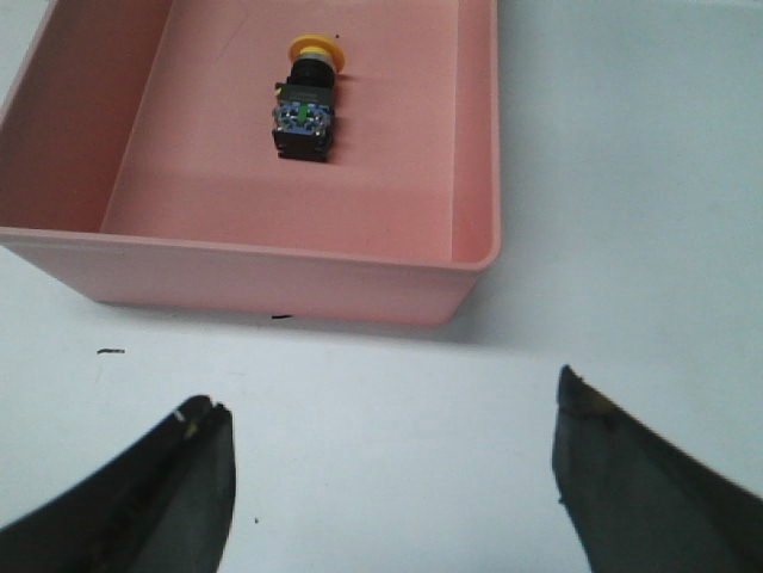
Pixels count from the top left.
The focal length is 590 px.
The distance between the lens and the button at pixel (308, 98) is 14.9 inches.
The end effector points straight at the pink bin at pixel (464, 155) after shifting 1.9 inches right and 0.4 inches up.
The off-center distance of the button at pixel (308, 98) from the gripper centerline is 2.0 inches left.
In the gripper's forward direction, the gap from the tips to the pink bin at pixel (464, 155) measures 10.5 inches.
